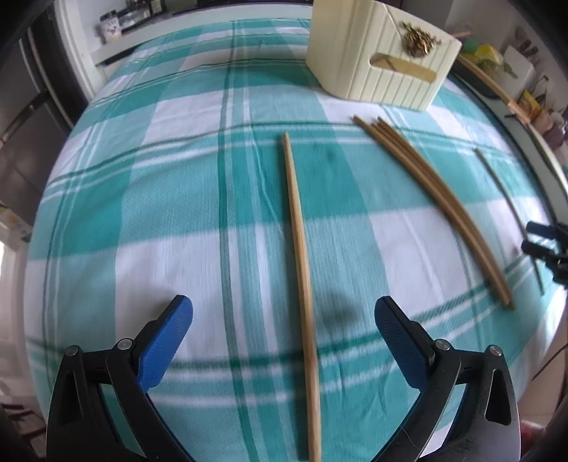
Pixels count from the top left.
### Looking at this photo, what's the depth of the point at (x=220, y=331) (cm)?
10.8 cm

### Ranking the point at (x=183, y=60) and the point at (x=276, y=331) by distance from the camera, which comes out farther?
The point at (x=183, y=60)

### distance camera the point at (x=184, y=276)
(in cm)
11.9 cm

### camera to the point at (x=396, y=300) distance pls
(in cm)
12.0 cm

### What's the depth of the point at (x=410, y=374) in this frame (cm)?
6.3 cm

### Based on this photo, what's the distance between the point at (x=276, y=331) and the point at (x=220, y=331) (cm)?
3.0 cm

### What's the distance between the point at (x=410, y=374) and the point at (x=183, y=60) (cm)?
44.8 cm

